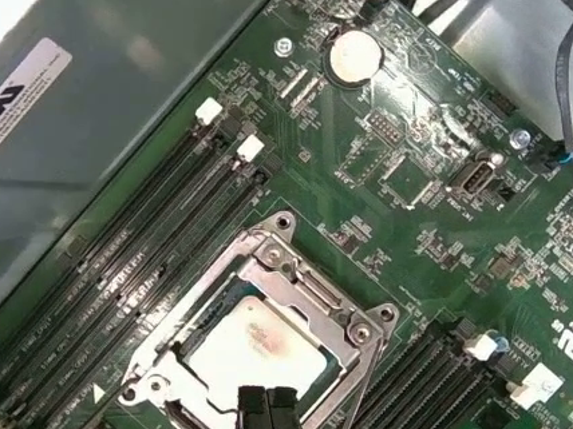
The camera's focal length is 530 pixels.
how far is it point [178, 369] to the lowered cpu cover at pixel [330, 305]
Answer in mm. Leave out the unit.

64

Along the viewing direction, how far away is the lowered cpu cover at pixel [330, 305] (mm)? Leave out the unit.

211

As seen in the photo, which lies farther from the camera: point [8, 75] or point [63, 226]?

point [63, 226]

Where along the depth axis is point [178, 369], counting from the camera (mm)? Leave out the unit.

206

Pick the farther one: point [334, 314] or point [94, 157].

point [334, 314]

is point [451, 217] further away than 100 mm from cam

Yes

